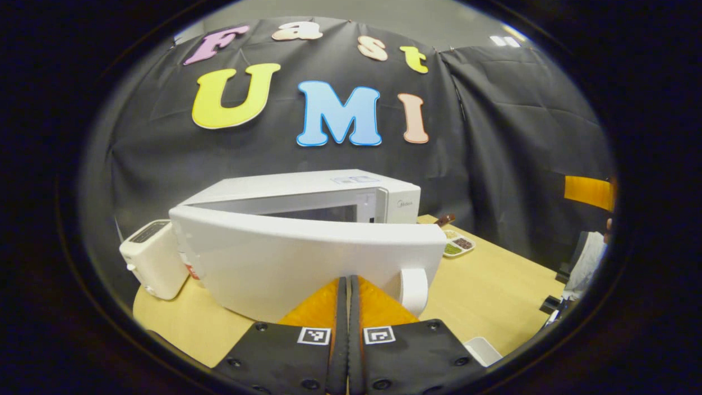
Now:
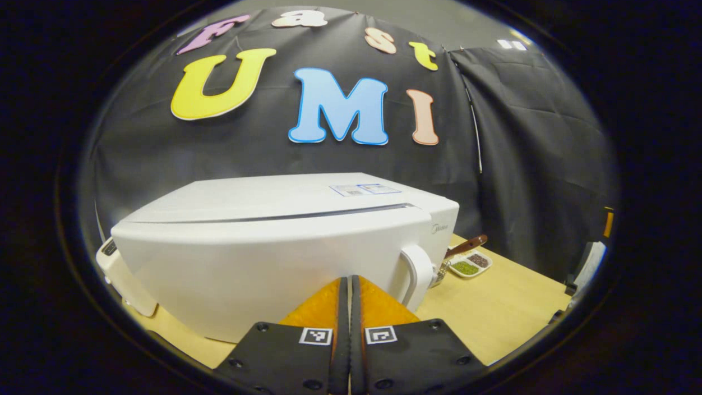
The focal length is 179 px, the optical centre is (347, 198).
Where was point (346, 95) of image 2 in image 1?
[343, 104]
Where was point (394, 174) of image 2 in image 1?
[387, 170]
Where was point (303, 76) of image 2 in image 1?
[306, 88]
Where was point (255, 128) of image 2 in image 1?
[269, 135]
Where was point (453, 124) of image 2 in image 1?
[444, 123]
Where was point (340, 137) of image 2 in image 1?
[339, 140]
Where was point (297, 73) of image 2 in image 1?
[300, 86]
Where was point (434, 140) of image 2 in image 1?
[424, 138]
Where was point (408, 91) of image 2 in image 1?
[399, 95]
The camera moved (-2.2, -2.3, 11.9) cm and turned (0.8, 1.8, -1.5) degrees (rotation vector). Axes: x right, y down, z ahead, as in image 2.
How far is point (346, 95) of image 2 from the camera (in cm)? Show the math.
Same point in image 1: (343, 104)
Lens distortion: too large to triangulate
Depth ≈ 53.6 cm
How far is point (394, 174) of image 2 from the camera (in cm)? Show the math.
Same point in image 1: (387, 170)
Lens distortion: small
Corrected for the turn = (387, 170) rotated by (-0.8, -1.8, 1.5) degrees = (382, 174)
Parallax in x = 382 − 394 = -12 px
Pixels from centre = 382 − 347 = 35 px
Depth = (focal length × move right − pixels from centre × move ahead) ÷ parallax = (179 × (-2.2) − 35 × 11.9) ÷ (-12) = (-393.8 − 416.5) ÷ (-12) = -810.3 ÷ (-12) = 67.5 cm
